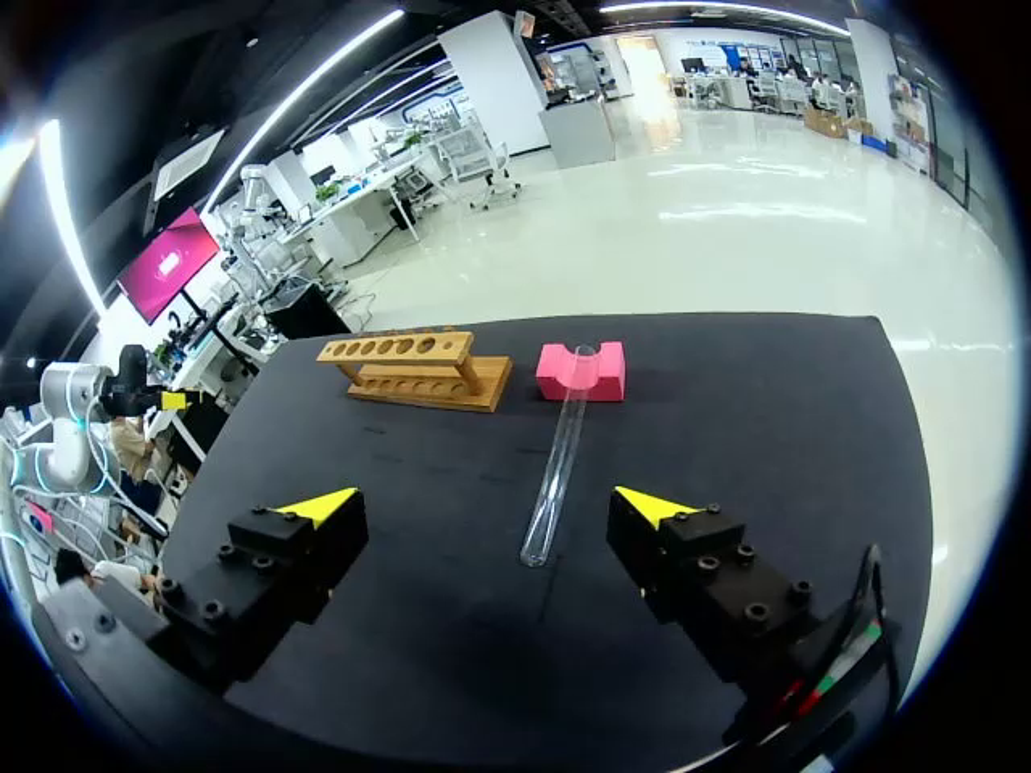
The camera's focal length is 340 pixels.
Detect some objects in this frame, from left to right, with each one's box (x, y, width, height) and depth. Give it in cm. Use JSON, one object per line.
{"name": "white desk", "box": [277, 158, 143, 88], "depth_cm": 305.7}
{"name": "white cabinet", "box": [306, 192, 87, 74], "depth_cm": 342.0}
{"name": "wooden test tube rack", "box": [317, 332, 195, 80], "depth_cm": 41.6}
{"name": "white office chair", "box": [435, 124, 87, 85], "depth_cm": 285.0}
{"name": "clear glass test tube", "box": [520, 345, 78, 222], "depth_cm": 26.2}
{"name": "pink block", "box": [536, 341, 89, 60], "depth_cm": 31.4}

